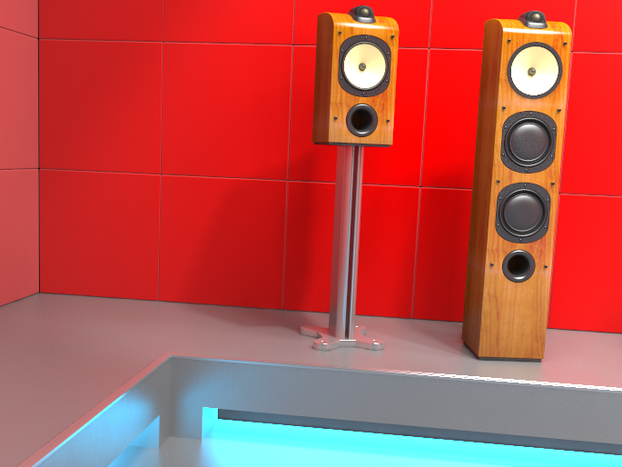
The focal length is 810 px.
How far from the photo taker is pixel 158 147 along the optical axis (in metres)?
3.12

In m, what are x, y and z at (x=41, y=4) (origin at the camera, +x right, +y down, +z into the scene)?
(-1.04, -0.88, 3.13)

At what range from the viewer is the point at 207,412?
7.95 ft

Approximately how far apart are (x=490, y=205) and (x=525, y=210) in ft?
0.34

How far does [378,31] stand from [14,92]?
1.40 metres

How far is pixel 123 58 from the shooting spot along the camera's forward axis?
10.2 feet

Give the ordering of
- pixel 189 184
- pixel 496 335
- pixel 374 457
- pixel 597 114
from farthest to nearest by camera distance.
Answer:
pixel 189 184
pixel 597 114
pixel 496 335
pixel 374 457

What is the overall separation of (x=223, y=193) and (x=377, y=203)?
1.94ft

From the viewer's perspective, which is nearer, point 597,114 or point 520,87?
point 520,87

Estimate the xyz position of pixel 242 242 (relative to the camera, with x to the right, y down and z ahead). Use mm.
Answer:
(-263, 34, 3110)

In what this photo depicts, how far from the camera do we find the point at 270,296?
10.2 feet

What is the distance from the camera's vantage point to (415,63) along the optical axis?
2964mm

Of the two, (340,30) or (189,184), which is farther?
(189,184)

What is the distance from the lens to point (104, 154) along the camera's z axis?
315cm

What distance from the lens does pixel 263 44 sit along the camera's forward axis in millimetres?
3030

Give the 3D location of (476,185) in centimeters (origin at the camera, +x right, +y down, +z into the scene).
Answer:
(53, -15, 259)

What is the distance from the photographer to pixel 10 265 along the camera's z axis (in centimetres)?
300

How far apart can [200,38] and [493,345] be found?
1.57 m

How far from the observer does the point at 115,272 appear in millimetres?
3190

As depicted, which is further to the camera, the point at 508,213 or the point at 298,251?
the point at 298,251

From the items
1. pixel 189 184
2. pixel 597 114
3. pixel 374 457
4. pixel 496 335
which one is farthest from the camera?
pixel 189 184

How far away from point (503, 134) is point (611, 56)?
2.48ft

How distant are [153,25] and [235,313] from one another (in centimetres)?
113
